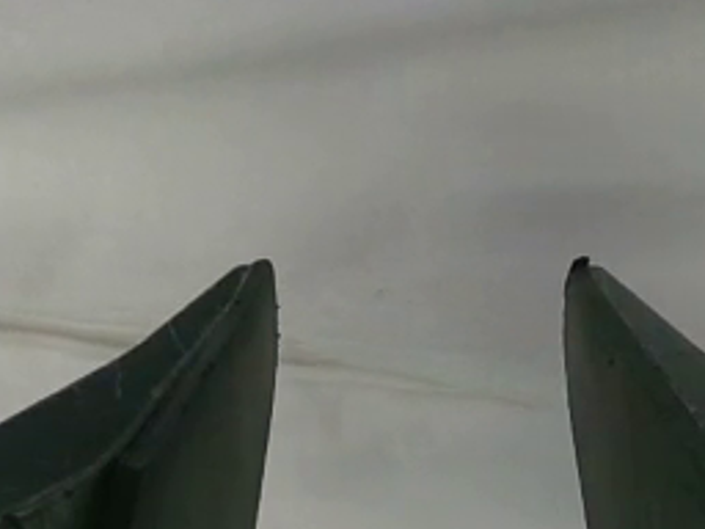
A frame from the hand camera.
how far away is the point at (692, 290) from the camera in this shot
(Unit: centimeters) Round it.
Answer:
That's 19 centimeters.
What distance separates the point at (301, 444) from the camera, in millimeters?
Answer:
I'd estimate 222 millimeters.
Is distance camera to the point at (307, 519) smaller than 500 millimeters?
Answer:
yes
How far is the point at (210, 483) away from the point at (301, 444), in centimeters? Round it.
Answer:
I'd say 11 centimeters.
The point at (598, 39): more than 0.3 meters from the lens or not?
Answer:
no
